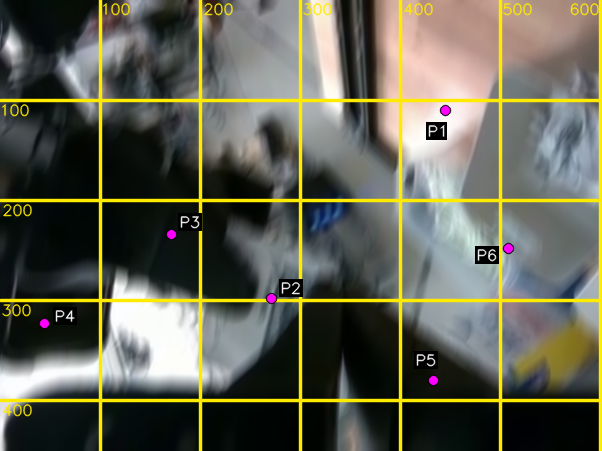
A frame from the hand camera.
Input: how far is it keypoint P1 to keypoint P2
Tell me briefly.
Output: Somewhere around 470 mm.
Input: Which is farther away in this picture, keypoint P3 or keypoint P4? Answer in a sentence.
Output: Keypoint P4 is the farther one.
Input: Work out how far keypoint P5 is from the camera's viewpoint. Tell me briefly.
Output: Close to 57 mm.
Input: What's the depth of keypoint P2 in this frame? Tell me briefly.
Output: Approximately 130 mm.
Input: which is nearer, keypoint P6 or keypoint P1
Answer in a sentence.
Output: Keypoint P6 sits closer.
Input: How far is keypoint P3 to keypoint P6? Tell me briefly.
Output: Close to 387 mm.
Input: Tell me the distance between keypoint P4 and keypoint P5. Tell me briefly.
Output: Looks like 187 mm.
